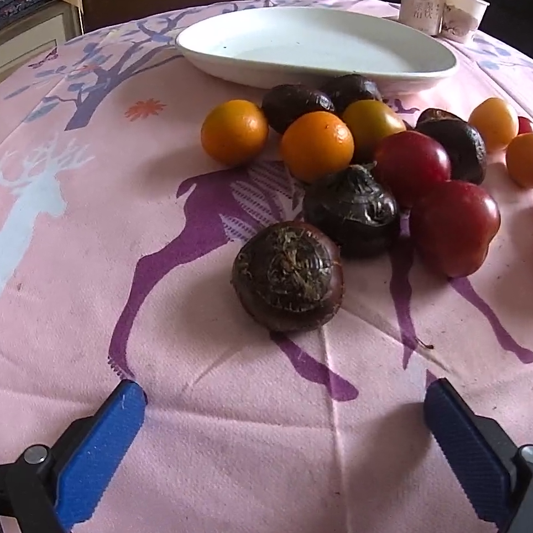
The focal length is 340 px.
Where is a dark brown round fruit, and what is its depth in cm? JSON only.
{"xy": [348, 204], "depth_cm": 13.1}
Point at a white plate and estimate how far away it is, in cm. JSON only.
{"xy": [268, 47], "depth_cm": 27.8}
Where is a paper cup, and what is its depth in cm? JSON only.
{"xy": [461, 27], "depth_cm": 34.3}
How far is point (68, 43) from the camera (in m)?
0.379
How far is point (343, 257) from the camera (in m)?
0.146
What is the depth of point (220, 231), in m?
0.154
